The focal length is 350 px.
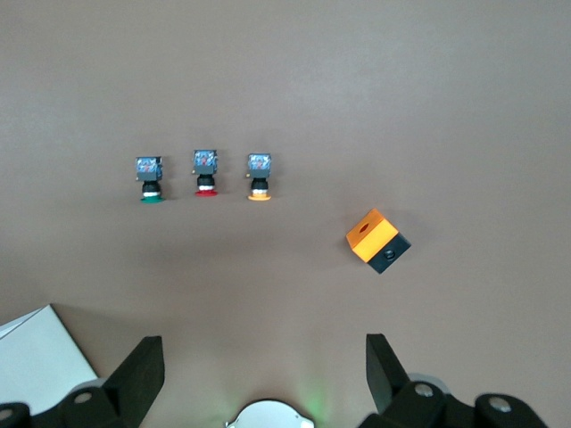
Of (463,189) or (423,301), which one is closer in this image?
(463,189)

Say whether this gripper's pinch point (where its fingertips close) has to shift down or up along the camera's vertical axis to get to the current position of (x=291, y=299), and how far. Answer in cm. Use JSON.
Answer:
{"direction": "down", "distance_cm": 10.1}

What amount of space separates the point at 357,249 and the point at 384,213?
10.2cm

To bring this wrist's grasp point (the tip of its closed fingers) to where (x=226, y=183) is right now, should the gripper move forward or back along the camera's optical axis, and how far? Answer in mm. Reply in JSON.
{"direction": "forward", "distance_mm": 441}

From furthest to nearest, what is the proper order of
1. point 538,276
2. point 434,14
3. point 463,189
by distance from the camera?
point 538,276, point 463,189, point 434,14

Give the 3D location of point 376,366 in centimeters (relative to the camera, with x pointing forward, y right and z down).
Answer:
(13.5, 3.5, 5.9)

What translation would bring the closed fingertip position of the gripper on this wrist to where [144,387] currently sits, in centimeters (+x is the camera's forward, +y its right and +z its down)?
(-3.3, -4.4, 0.6)

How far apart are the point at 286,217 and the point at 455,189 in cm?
29.9

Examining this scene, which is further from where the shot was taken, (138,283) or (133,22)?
(138,283)

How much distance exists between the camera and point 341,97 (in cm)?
56.4

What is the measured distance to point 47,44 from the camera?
0.549 m

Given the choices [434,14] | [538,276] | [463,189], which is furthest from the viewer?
[538,276]

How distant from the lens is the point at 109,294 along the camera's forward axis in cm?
66.4

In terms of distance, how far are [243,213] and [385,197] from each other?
0.254 meters

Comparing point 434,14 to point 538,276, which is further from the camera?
point 538,276

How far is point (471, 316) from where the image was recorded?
0.666 metres

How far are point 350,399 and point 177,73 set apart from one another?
71.1cm

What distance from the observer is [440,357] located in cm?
69.1

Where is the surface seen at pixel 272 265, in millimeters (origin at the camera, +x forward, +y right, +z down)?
(644, -28, 93)

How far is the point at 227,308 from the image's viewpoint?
66.9 cm

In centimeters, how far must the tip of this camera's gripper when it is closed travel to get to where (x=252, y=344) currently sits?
56.5

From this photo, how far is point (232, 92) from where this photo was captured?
0.564m

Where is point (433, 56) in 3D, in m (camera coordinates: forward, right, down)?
(0.545, 0.232, -0.253)

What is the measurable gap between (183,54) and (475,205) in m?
0.559

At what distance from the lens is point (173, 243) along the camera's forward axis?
636mm

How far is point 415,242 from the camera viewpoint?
628 millimetres

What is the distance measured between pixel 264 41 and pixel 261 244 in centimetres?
34.2
